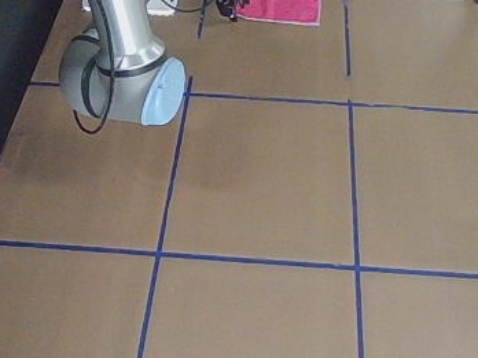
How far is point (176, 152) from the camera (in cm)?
115.8
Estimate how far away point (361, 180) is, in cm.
111.9
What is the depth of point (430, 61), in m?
1.32
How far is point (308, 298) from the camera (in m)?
0.97
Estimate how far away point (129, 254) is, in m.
1.02
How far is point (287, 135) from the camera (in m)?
1.19
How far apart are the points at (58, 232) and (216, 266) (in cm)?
33.9
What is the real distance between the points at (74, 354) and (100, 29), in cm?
58.7
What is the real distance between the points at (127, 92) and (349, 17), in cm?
79.1
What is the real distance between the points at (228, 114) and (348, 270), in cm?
45.2
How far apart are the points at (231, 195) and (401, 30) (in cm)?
66.8
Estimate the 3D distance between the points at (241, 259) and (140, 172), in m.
0.30
